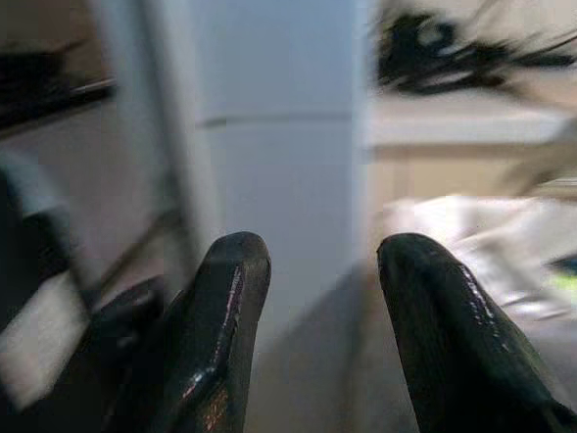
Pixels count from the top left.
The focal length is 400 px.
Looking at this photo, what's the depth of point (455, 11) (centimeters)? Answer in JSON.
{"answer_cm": 83.1}

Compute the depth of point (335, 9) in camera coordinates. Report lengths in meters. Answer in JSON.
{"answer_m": 0.254}

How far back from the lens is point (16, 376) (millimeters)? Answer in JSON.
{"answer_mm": 219}

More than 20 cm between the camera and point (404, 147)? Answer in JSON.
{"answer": true}

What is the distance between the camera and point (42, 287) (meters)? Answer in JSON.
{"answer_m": 0.244}

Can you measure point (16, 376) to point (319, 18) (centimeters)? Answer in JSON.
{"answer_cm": 27.9}

